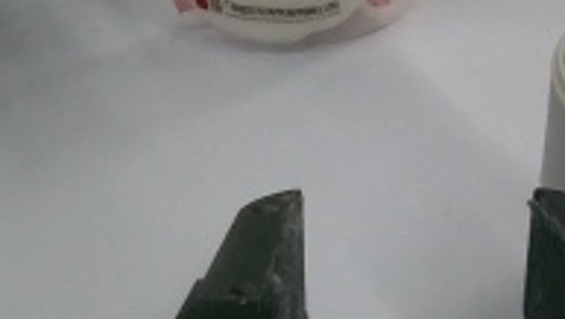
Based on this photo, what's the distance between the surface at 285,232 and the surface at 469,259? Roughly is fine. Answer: 13 cm.
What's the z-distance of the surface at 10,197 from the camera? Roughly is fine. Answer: 30 cm.
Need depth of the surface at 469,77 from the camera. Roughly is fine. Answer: 27 cm.
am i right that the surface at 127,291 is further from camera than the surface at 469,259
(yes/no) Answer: Yes.
